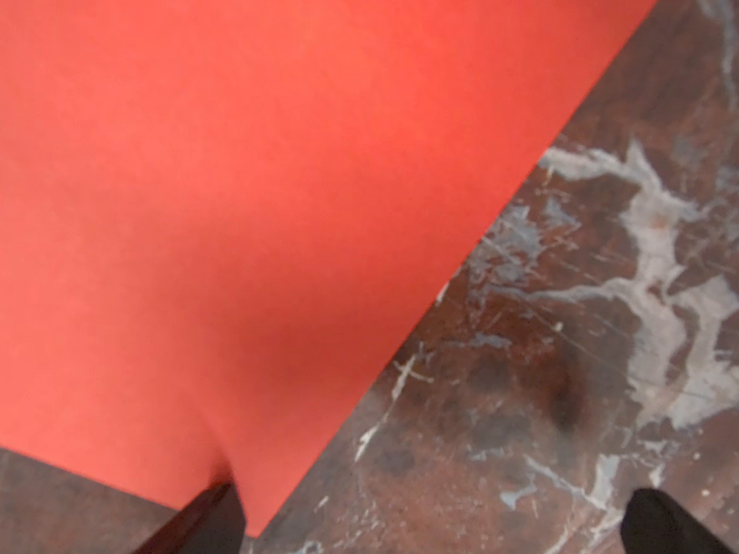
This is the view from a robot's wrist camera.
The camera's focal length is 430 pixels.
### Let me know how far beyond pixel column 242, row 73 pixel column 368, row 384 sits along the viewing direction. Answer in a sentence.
The distance from the camera to pixel column 368, row 384 exceeds that to pixel column 242, row 73 by 0.9 in.

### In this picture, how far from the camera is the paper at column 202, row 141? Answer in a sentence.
The image puts the paper at column 202, row 141 at a depth of 2.9 in.

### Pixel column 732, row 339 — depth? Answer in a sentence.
Along the camera's viewing axis, pixel column 732, row 339 is 3.5 in out.

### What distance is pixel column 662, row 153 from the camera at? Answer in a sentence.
The image puts pixel column 662, row 153 at a depth of 2.9 in.

